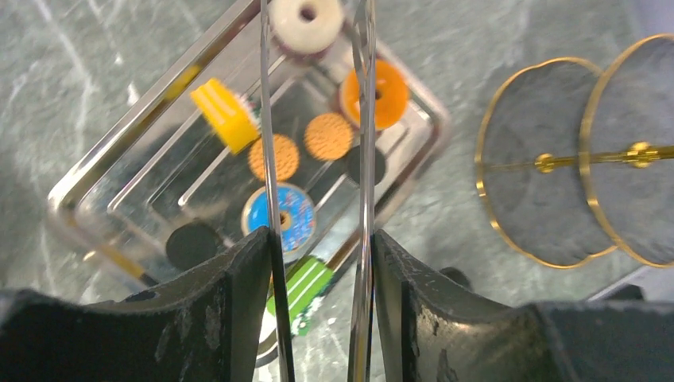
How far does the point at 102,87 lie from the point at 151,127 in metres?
0.06

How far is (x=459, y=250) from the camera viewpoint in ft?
1.31

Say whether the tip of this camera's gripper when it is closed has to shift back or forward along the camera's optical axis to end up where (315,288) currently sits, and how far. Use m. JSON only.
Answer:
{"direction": "forward", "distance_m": 0.184}

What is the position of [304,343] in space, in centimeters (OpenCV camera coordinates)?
(-3.4, 15.8, 36.1)

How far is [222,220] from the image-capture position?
13.40 inches

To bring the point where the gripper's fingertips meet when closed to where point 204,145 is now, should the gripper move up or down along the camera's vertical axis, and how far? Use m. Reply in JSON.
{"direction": "up", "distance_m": 0.064}

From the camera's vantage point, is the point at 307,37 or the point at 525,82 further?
the point at 525,82

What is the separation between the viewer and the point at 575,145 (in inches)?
16.55

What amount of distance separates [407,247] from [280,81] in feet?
0.74

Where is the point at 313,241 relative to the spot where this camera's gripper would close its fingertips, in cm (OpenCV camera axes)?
(-1.7, 3.3, 21.2)

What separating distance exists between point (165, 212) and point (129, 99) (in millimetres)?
111

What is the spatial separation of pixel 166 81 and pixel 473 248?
0.37 metres

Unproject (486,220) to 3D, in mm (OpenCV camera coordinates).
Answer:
(179, 33, 407)

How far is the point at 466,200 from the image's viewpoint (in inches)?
15.78

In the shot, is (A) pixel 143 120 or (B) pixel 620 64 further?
(A) pixel 143 120

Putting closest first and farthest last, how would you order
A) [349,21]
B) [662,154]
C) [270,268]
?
[270,268] < [662,154] < [349,21]

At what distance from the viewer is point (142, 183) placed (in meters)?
0.32

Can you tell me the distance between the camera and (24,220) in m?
0.30

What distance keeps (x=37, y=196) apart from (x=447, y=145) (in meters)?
0.41

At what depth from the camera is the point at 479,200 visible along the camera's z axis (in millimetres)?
405

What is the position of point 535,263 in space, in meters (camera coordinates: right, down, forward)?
(0.248, 0.088, 0.423)

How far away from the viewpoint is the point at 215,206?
1.112 feet

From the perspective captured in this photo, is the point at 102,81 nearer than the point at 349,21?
Yes

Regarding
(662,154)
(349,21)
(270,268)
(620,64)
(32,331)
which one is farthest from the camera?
(349,21)

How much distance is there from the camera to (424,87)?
0.38 m

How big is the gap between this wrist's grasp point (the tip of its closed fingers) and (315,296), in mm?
198

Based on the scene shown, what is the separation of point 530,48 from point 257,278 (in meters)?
0.45
